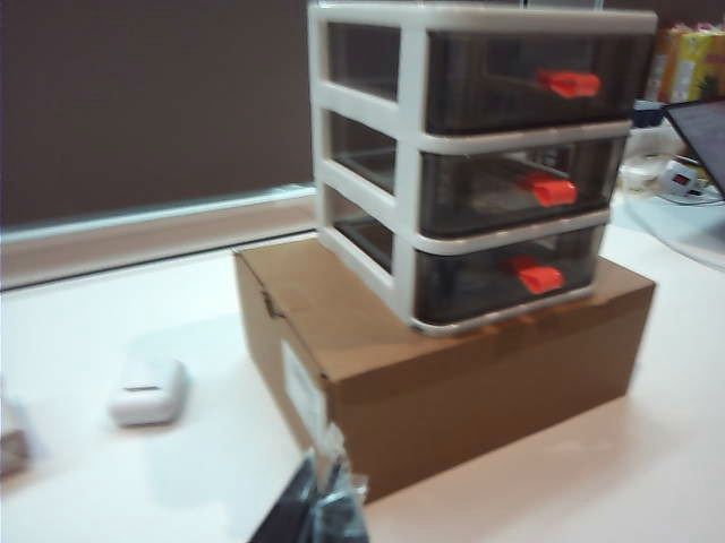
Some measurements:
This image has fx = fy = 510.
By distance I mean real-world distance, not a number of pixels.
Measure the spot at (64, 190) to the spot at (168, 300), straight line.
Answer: roughly 22.0 cm
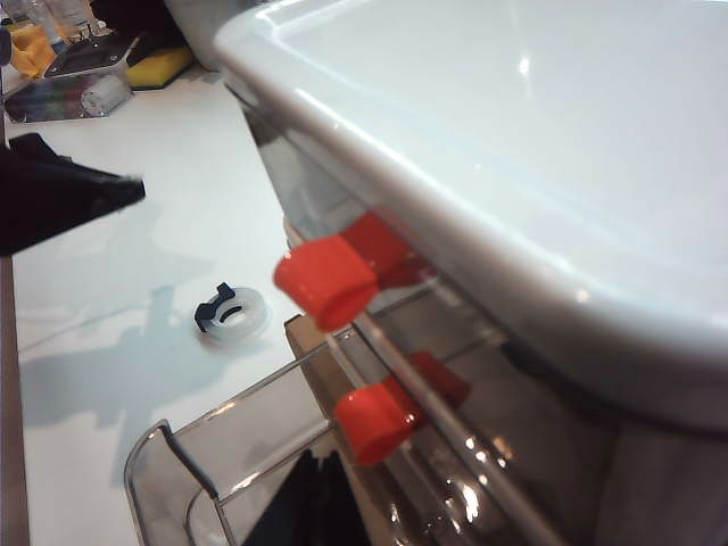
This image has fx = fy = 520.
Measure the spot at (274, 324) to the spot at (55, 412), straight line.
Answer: roughly 16.6 cm
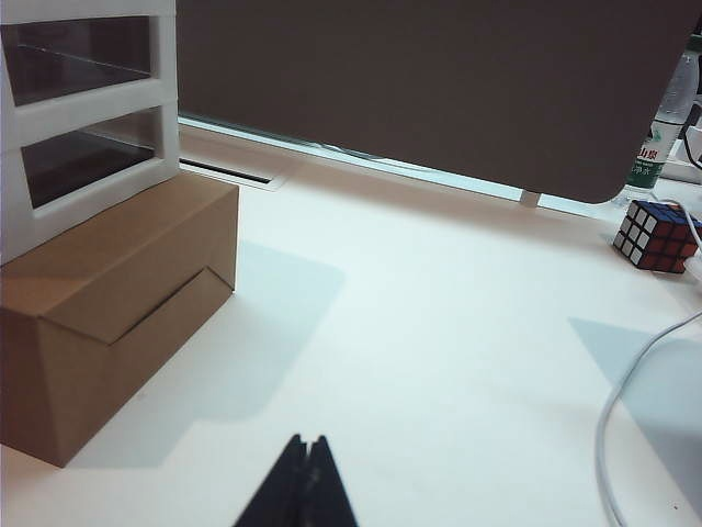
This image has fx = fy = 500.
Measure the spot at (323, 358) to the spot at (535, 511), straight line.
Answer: roughly 15.3 cm
